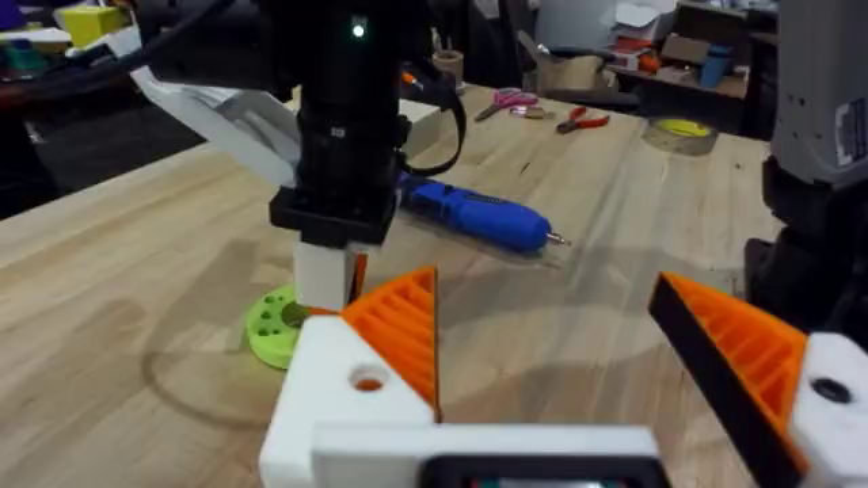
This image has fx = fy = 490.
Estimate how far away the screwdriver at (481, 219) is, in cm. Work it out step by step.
True size: about 4.4 cm
Opposite edges: (476, 236), (490, 196)
Apparent size = sqrt((490 - 476)^2 + (236 - 196)^2) = 42 px
Distance from the camera = focal length * true size / apparent size = 490 * 4.4 / 42 = 51.3 cm
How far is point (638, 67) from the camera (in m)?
2.050
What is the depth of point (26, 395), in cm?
33.7
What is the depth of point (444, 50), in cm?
94.5
